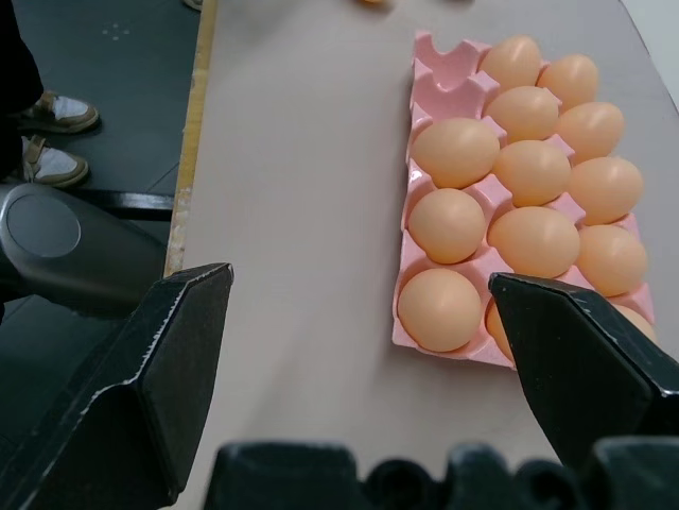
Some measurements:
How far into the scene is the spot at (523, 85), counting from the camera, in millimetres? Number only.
281
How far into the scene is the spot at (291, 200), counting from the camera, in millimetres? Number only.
246
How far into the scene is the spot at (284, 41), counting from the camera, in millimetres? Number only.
308
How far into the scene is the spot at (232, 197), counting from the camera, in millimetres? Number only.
241
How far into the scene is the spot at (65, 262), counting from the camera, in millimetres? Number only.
355
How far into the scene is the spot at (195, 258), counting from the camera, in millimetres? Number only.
219
